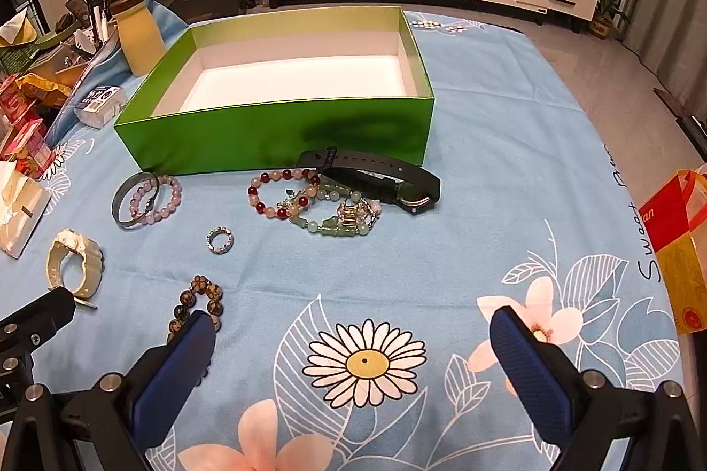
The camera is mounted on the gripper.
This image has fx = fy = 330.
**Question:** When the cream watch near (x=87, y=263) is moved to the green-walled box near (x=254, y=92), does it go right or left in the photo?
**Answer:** right

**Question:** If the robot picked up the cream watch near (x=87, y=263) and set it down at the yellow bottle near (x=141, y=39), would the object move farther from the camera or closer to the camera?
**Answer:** farther

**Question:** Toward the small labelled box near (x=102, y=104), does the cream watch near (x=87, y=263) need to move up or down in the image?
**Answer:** up

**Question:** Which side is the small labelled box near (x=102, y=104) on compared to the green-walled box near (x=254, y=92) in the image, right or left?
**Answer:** left

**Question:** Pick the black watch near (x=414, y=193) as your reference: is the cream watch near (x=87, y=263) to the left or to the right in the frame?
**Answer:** left

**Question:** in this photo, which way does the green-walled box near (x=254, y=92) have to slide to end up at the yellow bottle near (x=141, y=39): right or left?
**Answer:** left

